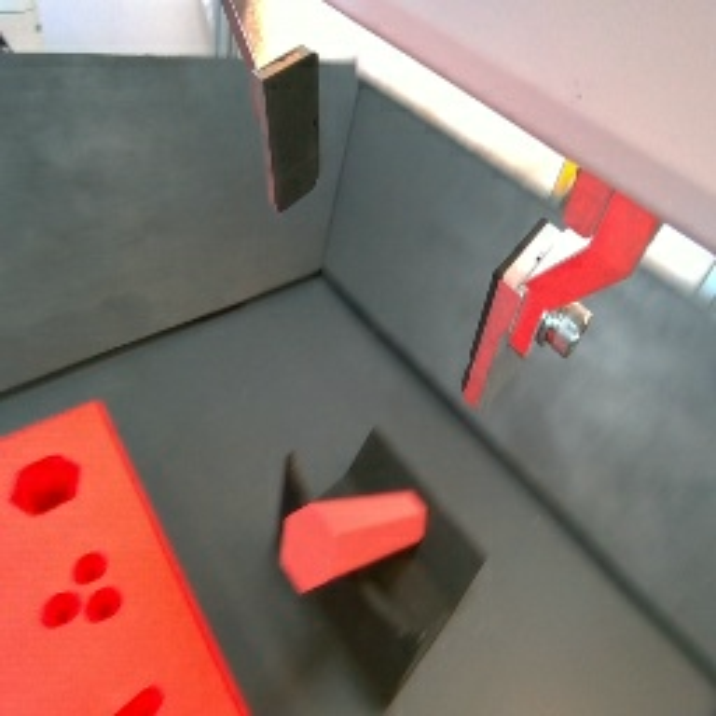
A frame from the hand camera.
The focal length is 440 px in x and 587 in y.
Estimate depth: the spot at pixel (314, 146). [millimetres] Answer in a sentence.
From the viewpoint of this photo, the spot at pixel (314, 146) is 164 mm away.
Estimate depth: the spot at pixel (460, 158). [millimetres] Answer in a sentence.
From the viewpoint of this photo, the spot at pixel (460, 158) is 533 mm away.
Estimate depth: the spot at pixel (244, 611). [millimetres] Answer in a sentence.
From the viewpoint of this photo, the spot at pixel (244, 611) is 301 mm away.
Estimate depth: the spot at pixel (420, 130). [millimetres] Answer in a sentence.
From the viewpoint of this photo, the spot at pixel (420, 130) is 562 mm away.
Estimate depth: the spot at pixel (387, 222). [millimetres] Answer in a sentence.
From the viewpoint of this photo, the spot at pixel (387, 222) is 548 mm away.
Estimate depth: the spot at pixel (57, 532). [millimetres] Answer in a sentence.
From the viewpoint of this photo, the spot at pixel (57, 532) is 253 mm away.
